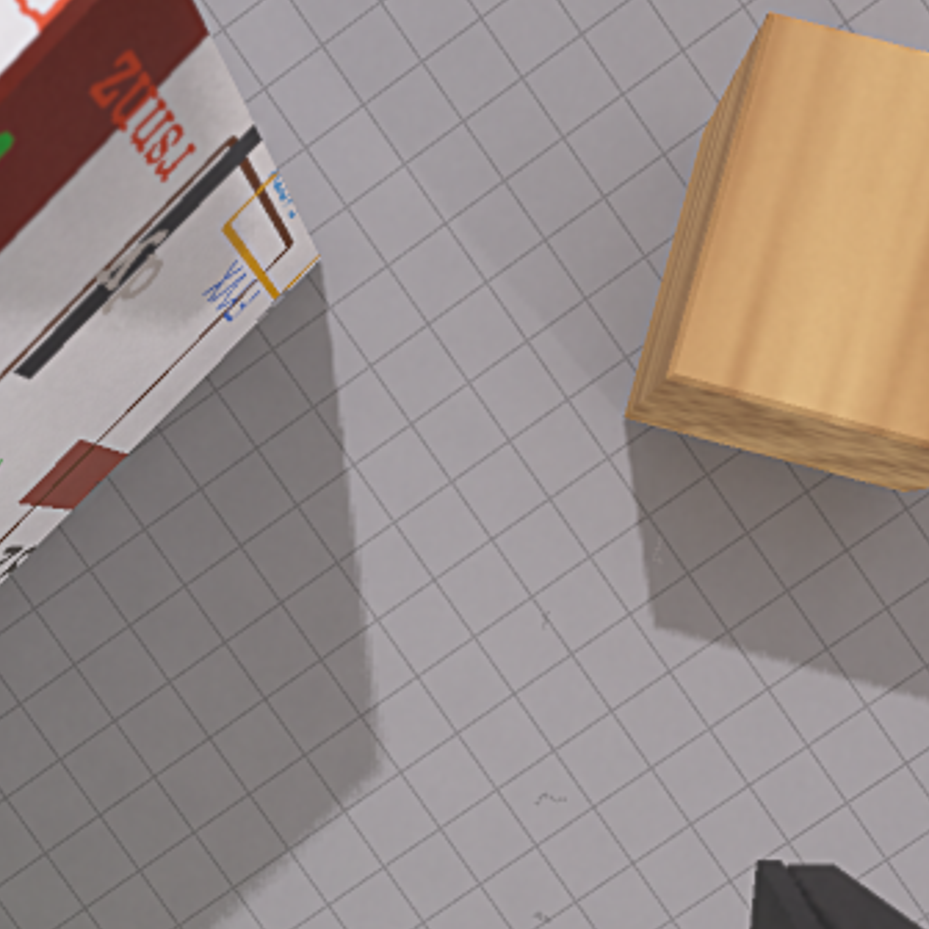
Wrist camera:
Pointing the TCP at the cube located at x=877, y=261 means moving it in the image up.
In this image, the cube located at x=877, y=261 sits on the gripper's right.
In the end effector's own frame, reaching point x=803, y=217 takes a move of 49 mm to the right, 49 mm up and 43 mm forward.
The lateral offset of point x=844, y=656 from the gripper fingertips is 65 mm to the right.
